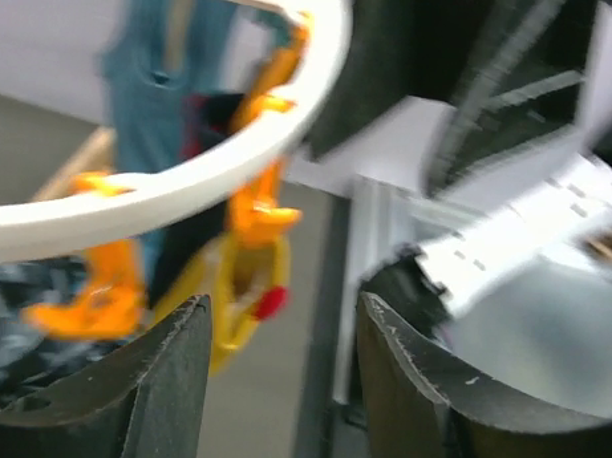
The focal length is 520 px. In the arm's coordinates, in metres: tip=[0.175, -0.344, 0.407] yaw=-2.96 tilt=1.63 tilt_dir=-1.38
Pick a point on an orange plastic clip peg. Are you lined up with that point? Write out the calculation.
Orange plastic clip peg: at (105, 311)
Going straight down, the gripper lands: below the picture
Gap right in the picture: about -0.053 m
Gap up in the picture: about 0.014 m
Picture right, in the arm's axes = (cos(yaw), sin(yaw)) = (cos(-2.96), sin(-2.96)) = (-0.984, -0.181)
Picture up, in the arm's axes = (-sin(yaw), cos(yaw)) = (0.181, -0.984)
Move = gap right * picture right + gap up * picture up = -0.053 * (-0.984, -0.181) + 0.014 * (0.181, -0.984) = (0.055, -0.004) m
New position = tip + move = (0.175, -0.344) + (0.055, -0.004) = (0.230, -0.348) m
Length of the move = sqrt(0.055^2 + (-0.004)^2) = 0.055 m
Lined up (within 0.02 m)? 0.055 >= 0.02, so no
